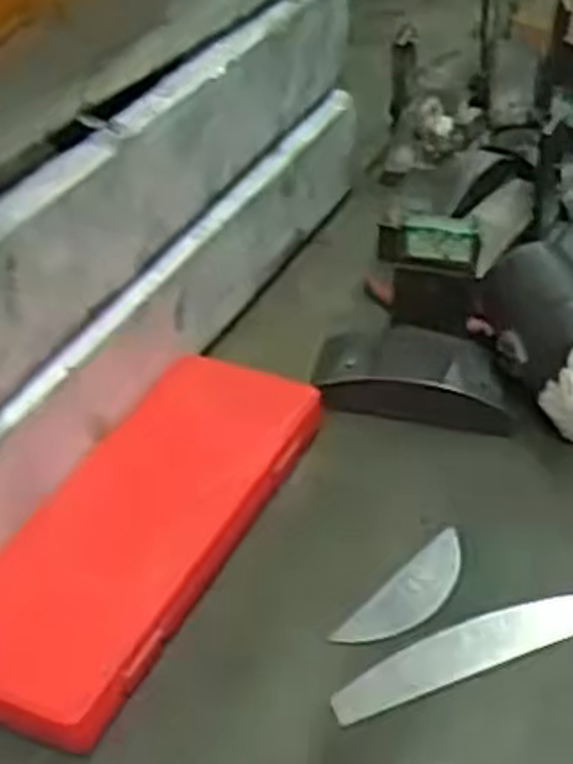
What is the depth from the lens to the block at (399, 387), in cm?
69.3
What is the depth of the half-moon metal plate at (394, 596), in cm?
57.8
